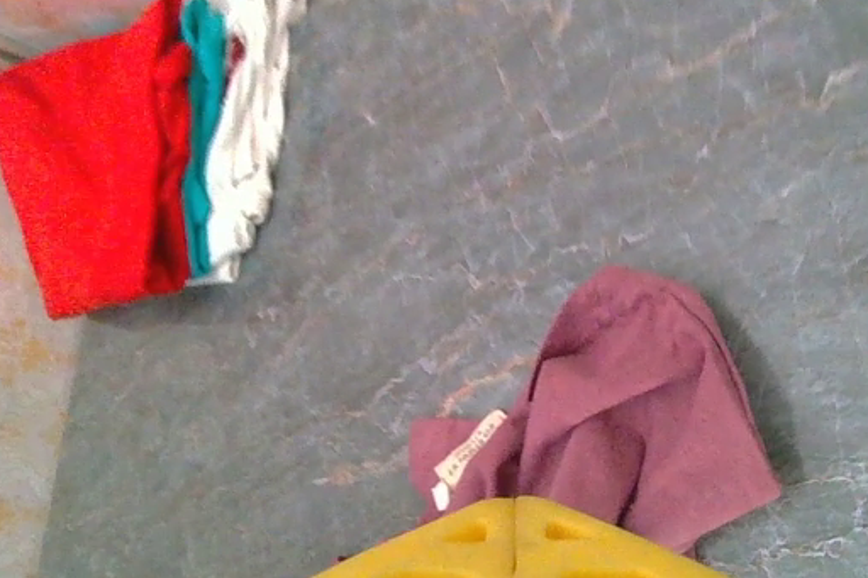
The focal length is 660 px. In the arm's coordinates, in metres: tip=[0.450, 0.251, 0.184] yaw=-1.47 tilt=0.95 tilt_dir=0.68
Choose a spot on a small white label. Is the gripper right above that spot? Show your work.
Small white label: pixel (468, 456)
Going straight down, the gripper lands at: (818, 504)
Offset right in the image ≈ -0.135 m
Offset up in the image ≈ 0.018 m
Image right, in the arm's axes = (cos(yaw), sin(yaw)) = (cos(-1.47), sin(-1.47)) = (0.101, -0.995)
Image up, in the arm's axes = (-sin(yaw), cos(yaw)) = (0.995, 0.101)
Move = offset right × image right + offset up × image up = -0.135 × (0.101, -0.995) + 0.018 × (0.995, 0.101) = (0.004, 0.136) m
New position = tip + move = (0.450, 0.251) + (0.004, 0.136) = (0.454, 0.387) m
Distance to move = √(0.004² + 0.136²) = 0.136 m
Lined up (within 0.02 m)? 0.136 ≥ 0.02, so no
